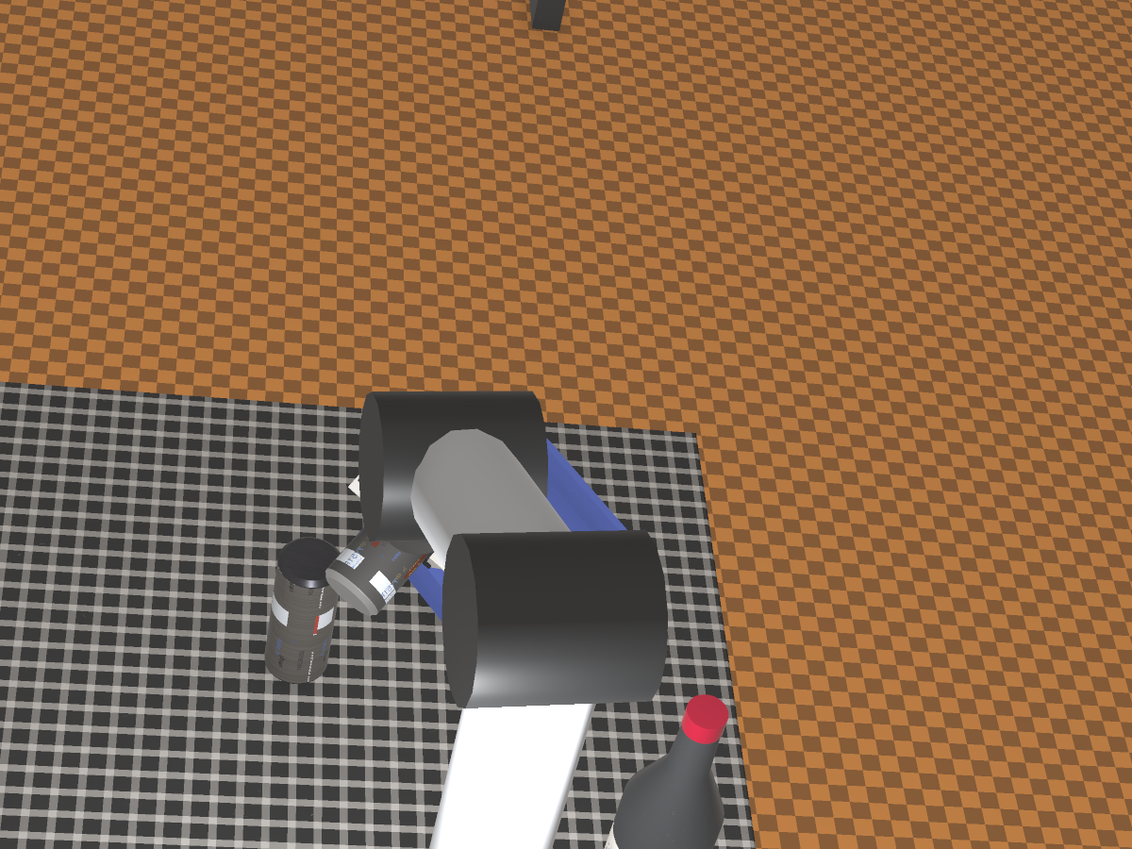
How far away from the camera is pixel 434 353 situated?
141.46 inches

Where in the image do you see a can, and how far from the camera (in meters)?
(301,611), 1.894 meters

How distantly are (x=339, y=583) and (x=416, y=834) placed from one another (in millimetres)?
220

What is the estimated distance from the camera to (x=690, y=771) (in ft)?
5.45

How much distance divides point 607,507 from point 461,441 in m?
0.57

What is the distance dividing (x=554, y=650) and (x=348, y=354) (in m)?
2.25

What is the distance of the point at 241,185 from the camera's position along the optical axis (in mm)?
3781

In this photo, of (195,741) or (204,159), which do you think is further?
(204,159)

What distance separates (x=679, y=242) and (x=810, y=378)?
0.35 m

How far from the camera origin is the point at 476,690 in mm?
1345

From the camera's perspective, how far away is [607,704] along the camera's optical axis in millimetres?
2009

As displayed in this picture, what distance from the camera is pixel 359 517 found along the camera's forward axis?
2106 mm

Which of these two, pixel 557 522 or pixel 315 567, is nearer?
pixel 557 522

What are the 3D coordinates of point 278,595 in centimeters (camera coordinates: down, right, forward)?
(13.8, -23.1, 189.7)

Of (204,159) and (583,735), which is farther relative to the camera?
(204,159)

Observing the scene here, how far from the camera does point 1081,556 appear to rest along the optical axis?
139.26 inches

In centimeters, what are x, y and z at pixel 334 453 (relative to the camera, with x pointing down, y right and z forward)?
(2.6, -21.2, 215.4)

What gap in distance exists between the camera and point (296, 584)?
6.141 ft
